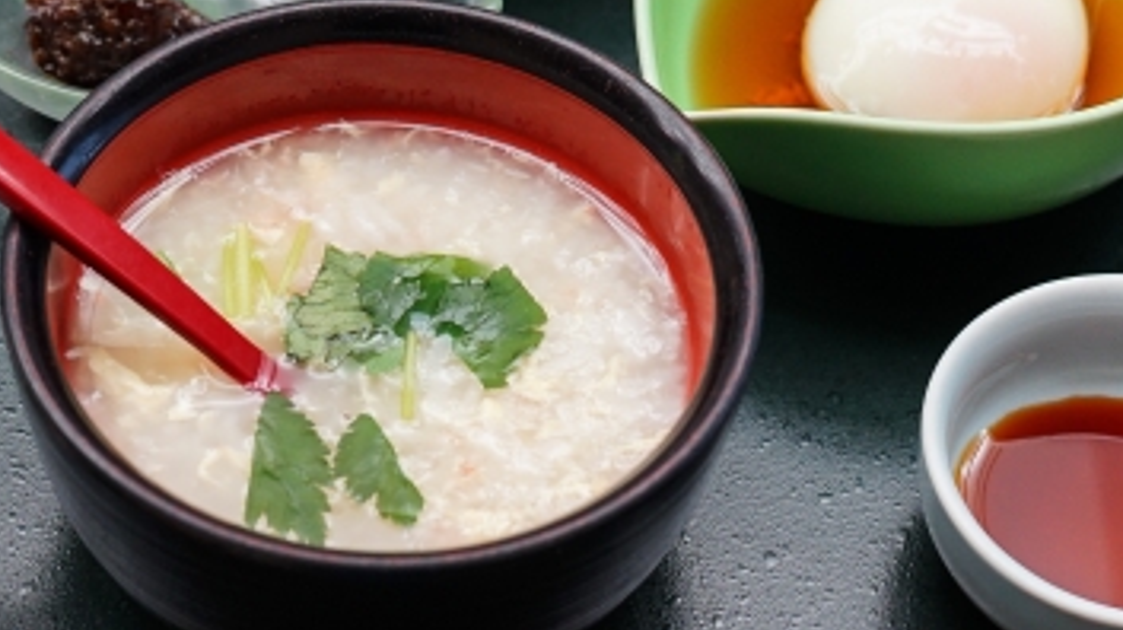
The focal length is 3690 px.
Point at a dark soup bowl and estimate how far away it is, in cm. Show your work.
Location: (446, 97)
Edge pixels: (173, 625), (586, 52)
Span in pixels = √((586 - 173)² + (625 - 52)²) = 706 px
True span ≈ 11.0 cm
Distance from the camera = focal length × true span / span in pixels = 3690 × 11.0 / 706 = 57.5 cm
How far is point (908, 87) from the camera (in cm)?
65.2
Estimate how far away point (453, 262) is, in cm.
59.7
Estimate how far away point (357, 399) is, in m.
0.585
